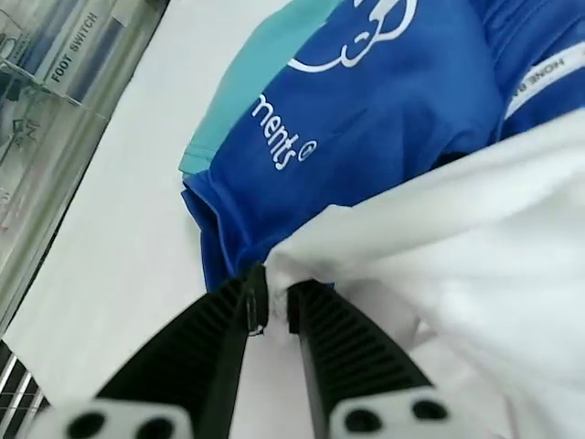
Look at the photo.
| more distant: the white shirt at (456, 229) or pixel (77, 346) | pixel (77, 346) |
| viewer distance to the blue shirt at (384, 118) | 17 cm |
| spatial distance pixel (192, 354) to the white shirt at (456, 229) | 9 cm |
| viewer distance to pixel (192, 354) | 9 cm |
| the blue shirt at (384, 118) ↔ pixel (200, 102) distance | 22 cm |
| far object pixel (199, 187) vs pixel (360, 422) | pixel (199, 187) |
